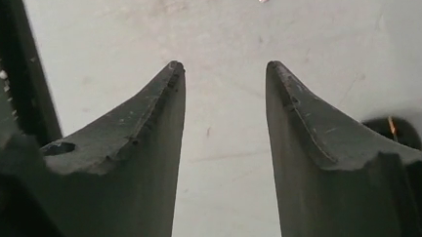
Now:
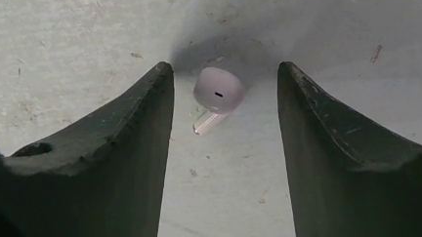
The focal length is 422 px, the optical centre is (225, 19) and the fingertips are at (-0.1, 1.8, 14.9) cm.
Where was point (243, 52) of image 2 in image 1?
out of view
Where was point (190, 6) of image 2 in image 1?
out of view
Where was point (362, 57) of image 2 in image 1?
out of view
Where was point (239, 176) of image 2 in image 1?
[289, 39]
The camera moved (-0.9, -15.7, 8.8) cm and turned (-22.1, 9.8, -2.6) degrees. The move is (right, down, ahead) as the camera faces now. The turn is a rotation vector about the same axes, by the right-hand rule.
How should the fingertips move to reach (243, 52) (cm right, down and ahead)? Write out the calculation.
Same point in image 1: out of view, so can't triangulate
Estimated depth ~ 14.8 cm
Right of the camera = (x - centre x) * depth / focal length = (243 - 225) * 14.8 / 422 = 0.6 cm
Down from the camera = (y - centre y) * depth / focal length = (52 - 19) * 14.8 / 422 = 1.2 cm
Offset = (right, down, depth) - fingertips = (0.6, 1.2, 14.8) - (-0.1, 1.8, 14.9) = (0.7, -0.6, -0.1) cm
Would closing now pinch that exact spot? yes
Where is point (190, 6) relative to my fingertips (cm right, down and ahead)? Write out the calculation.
Same point in image 1: out of view, so can't triangulate
Estimated depth ~ 14.1 cm
Right of the camera = (x - centre x) * depth / focal length = (190 - 225) * 14.1 / 422 = -1.2 cm
Down from the camera = (y - centre y) * depth / focal length = (6 - 19) * 14.1 / 422 = -0.4 cm
Offset = (right, down, depth) - fingertips = (-1.2, -0.4, 14.1) - (-0.1, 1.8, 14.9) = (-1.1, -2.2, -0.8) cm
Would closing now pinch that exact spot? no
